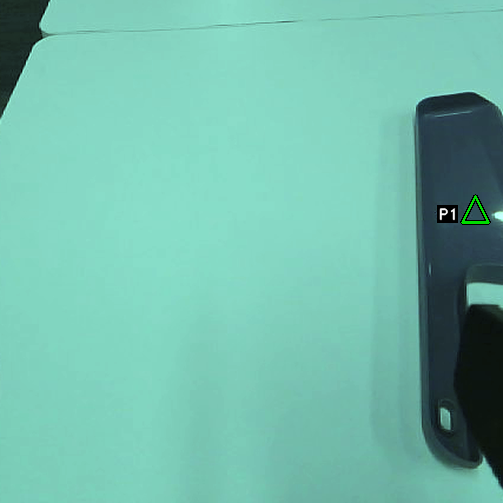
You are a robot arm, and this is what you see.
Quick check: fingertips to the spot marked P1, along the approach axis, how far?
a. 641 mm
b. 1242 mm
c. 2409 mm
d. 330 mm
d
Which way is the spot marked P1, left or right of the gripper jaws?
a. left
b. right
b
